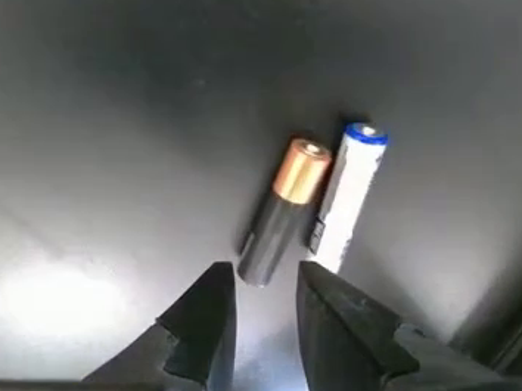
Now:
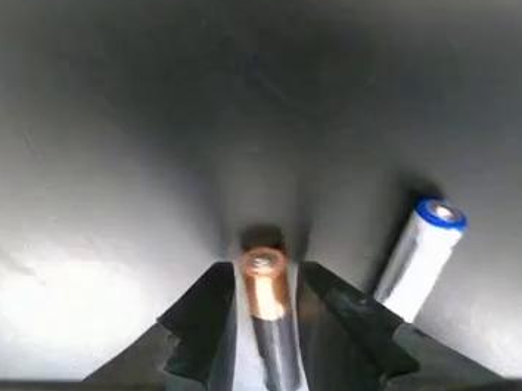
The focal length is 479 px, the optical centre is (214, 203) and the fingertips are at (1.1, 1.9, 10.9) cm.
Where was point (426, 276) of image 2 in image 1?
[358, 188]
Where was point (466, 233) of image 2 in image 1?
[389, 147]
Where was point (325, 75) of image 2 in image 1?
[273, 22]
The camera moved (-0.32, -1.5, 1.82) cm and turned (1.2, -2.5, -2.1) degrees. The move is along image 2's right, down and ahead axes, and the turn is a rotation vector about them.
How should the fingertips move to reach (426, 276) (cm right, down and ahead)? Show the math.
In image 1: (358, 188)
Lens distortion: small
With the camera's turn undone = (358, 188) rotated by (-1.2, 2.5, 2.1) degrees = (381, 204)
Shift in y = 204 - 276 = -72 px
Pixels from centre = 204 - 203 = 1 px
Depth = (focal length * move down - pixels from centre * move ahead) / shift = (479 * (-1.5) - 1 * 1.82) / (-72) = (-718.5 - 1.82) / (-72) = -720.32 / (-72) = 10.0 cm
Right of the camera = (x - centre x) * depth / focal length = (426 - 214) * 10.0 / 479 = 4.4 cm
Down from the camera = (y - centre y) * depth / focal length = (276 - 203) * 10.0 / 479 = 1.5 cm
Offset = (right, down, depth) - fingertips = (4.4, 1.5, 10.0) - (1.1, 1.9, 10.9) = (3.3, -0.4, -0.9) cm
Between the fingers? maybe
